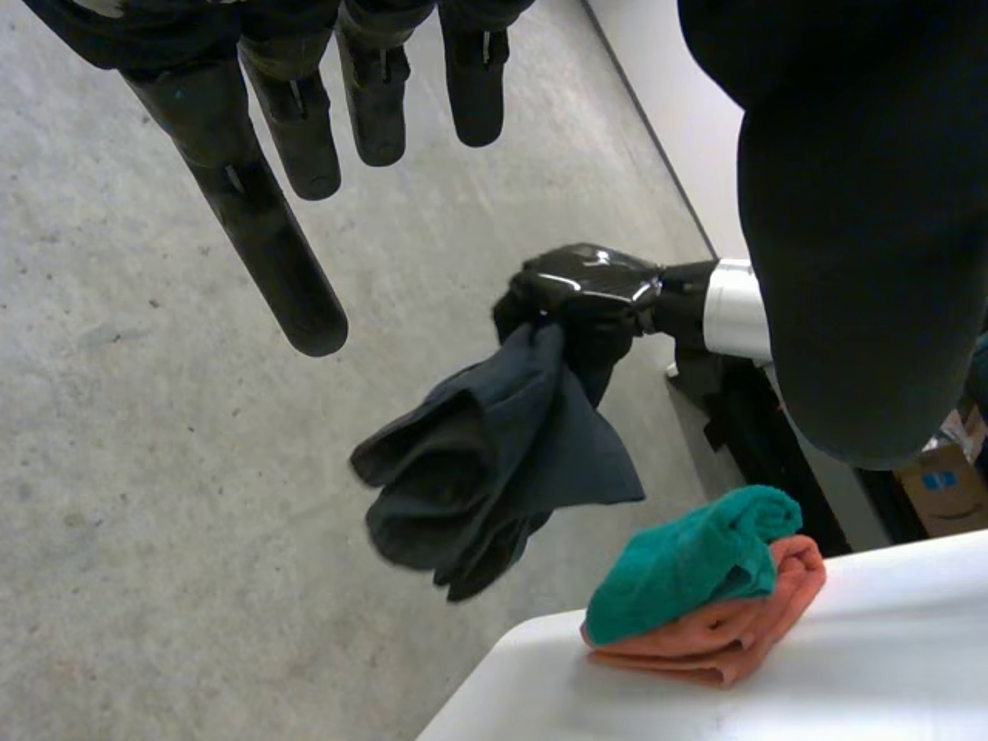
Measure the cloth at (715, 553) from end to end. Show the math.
Physical span ≈ 22.1 cm
Edge pixels: (595, 591), (798, 527)
Span in pixels = √((798 - 595)² + (591 - 527)²) = 213 px
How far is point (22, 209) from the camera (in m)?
0.619
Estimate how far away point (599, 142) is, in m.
2.044
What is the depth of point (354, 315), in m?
0.909
